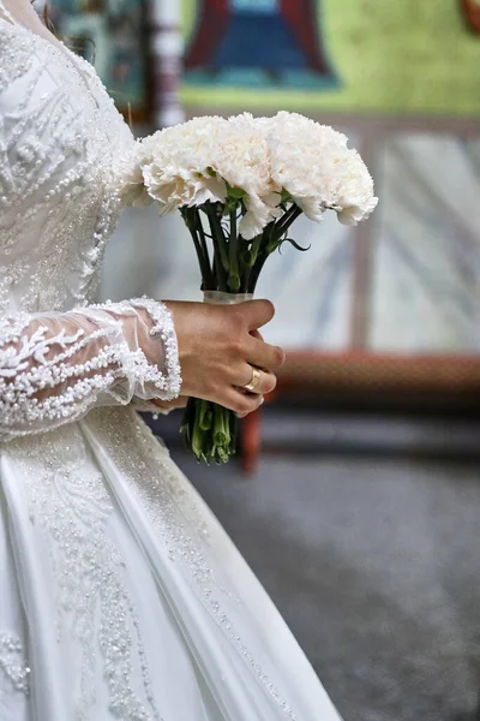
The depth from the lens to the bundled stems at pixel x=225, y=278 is 0.986 meters.
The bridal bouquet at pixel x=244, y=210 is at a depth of 0.930 meters.
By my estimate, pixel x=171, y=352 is 0.931 meters from the camera.
